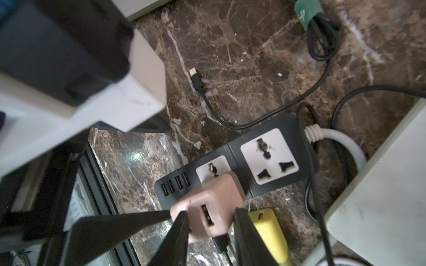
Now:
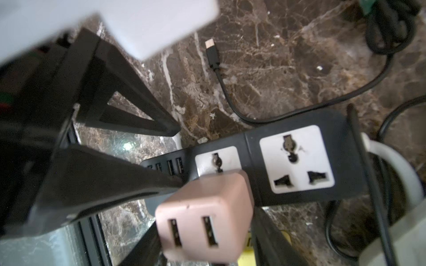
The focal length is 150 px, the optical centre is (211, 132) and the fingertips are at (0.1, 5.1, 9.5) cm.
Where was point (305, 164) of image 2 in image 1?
[275, 158]
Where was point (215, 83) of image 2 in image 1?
[201, 96]
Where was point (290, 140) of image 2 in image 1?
[262, 142]
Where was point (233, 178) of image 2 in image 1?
[223, 177]
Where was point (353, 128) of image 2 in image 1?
[299, 127]
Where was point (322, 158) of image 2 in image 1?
[286, 151]
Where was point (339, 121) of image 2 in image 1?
[292, 122]
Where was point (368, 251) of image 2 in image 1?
[328, 213]
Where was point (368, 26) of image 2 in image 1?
[308, 40]
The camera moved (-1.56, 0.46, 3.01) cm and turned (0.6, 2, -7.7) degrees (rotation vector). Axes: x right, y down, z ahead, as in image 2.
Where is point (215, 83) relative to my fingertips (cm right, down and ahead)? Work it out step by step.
In image 1: (201, 96)
Lens distortion: small
With the camera's turn undone = (201, 96) rotated by (-0.6, -2, 7.7) degrees = (201, 96)
Parallax in x = 201 − 215 = -14 px
Pixels from centre = 201 − 211 = -10 px
Depth = (focal length × move right − pixels from centre × move ahead) ÷ parallax = (150 × (-1.56) − (-10) × 3.01) ÷ (-14) = (-234 − (-30.1)) ÷ (-14) = -203.9 ÷ (-14) = 14.6 cm
Right of the camera ≈ 0.3 cm
Down from the camera ≈ -4.4 cm
Offset = (right, down, depth) − fingertips = (0.3, -4.4, 14.6) − (0.1, 5.1, 9.5) = (0.2, -9.5, 5.1) cm
If I closed now, would that point be between the fingertips? no
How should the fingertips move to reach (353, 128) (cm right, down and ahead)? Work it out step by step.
In image 1: (299, 127)
Lens distortion: small
With the camera's turn undone = (299, 127) rotated by (-0.6, -2, 7.7) degrees = (292, 140)
Parallax in x = 292 − 353 = -61 px
Pixels from centre = 292 − 211 = 81 px
Depth = (focal length × move right − pixels from centre × move ahead) ÷ parallax = (150 × (-1.56) − 81 × 3.01) ÷ (-61) = (-234 − 243.81) ÷ (-61) = -477.81 ÷ (-61) = 7.8 cm
Right of the camera = (x − centre x) × depth ÷ focal length = (353 − 211) × 7.8 ÷ 150 = 7.4 cm
Down from the camera = (y − centre y) × depth ÷ focal length = (128 − 132) × 7.8 ÷ 150 = -0.2 cm
Offset = (right, down, depth) − fingertips = (7.4, -0.2, 7.8) − (0.1, 5.1, 9.5) = (7.3, -5.3, -1.7) cm
If I closed now, would that point be between the fingertips? no
